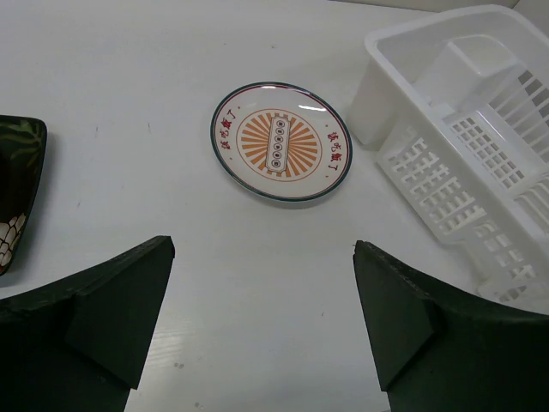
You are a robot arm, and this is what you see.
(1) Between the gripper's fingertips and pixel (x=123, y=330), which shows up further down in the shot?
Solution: Pixel (x=123, y=330).
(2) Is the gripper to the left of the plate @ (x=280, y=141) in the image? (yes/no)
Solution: Yes.
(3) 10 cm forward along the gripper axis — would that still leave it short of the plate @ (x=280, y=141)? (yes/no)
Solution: Yes.
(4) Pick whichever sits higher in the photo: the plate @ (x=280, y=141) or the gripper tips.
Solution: The plate @ (x=280, y=141).
